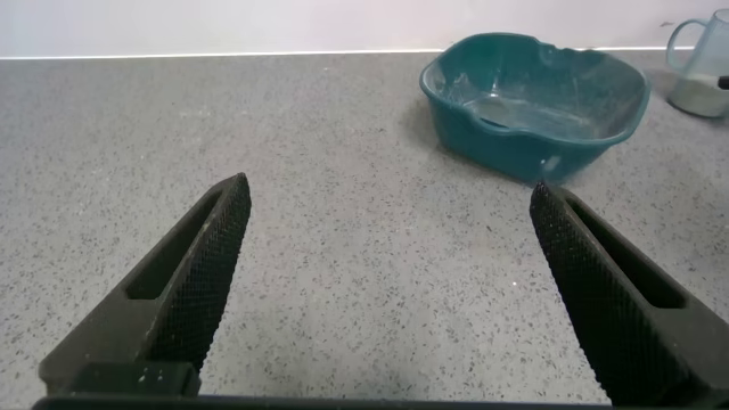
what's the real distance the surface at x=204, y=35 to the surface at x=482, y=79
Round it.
approximately 0.44 metres

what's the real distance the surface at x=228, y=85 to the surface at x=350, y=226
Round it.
approximately 0.33 metres

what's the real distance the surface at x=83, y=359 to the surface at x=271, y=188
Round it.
approximately 0.32 metres

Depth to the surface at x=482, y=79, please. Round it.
approximately 0.48 metres

